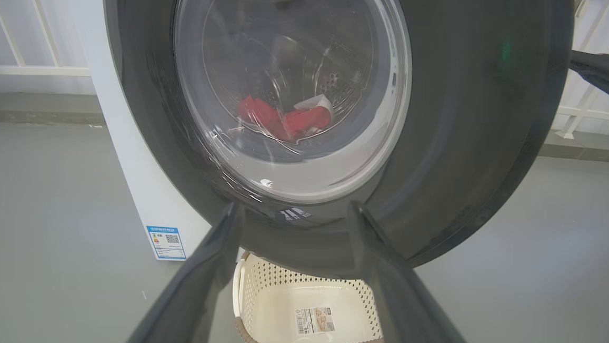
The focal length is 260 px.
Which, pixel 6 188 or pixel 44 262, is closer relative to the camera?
pixel 44 262

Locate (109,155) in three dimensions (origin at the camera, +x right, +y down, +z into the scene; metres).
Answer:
(-0.761, -0.061, 0.963)

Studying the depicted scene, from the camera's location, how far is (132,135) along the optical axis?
42.4cm

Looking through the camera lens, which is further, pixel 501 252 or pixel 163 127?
pixel 501 252

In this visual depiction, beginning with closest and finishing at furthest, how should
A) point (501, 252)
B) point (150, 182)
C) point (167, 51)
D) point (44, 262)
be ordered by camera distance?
point (167, 51) → point (150, 182) → point (44, 262) → point (501, 252)

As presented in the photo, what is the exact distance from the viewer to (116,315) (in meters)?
0.533

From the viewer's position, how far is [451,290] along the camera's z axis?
641 millimetres

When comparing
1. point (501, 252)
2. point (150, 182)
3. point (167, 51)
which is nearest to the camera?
point (167, 51)

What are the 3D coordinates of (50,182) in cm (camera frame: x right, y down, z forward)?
(-87.2, 3.9, 82.6)

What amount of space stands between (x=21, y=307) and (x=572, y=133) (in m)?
2.164

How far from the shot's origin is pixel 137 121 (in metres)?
0.373

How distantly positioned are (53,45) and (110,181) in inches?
24.91

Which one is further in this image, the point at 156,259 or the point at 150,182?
the point at 156,259

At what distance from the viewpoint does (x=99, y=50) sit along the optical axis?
13.57 inches

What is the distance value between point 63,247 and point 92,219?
0.325 feet

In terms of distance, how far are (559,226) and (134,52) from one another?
122.8cm

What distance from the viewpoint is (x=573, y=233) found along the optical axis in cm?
83.2

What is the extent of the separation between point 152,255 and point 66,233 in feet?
0.915

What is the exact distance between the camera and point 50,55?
3.121 ft

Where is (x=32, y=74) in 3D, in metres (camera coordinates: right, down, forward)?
(-1.140, -0.407, 0.980)

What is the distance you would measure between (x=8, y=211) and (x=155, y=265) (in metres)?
0.550

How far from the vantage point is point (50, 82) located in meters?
1.077

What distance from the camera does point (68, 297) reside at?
21.66 inches
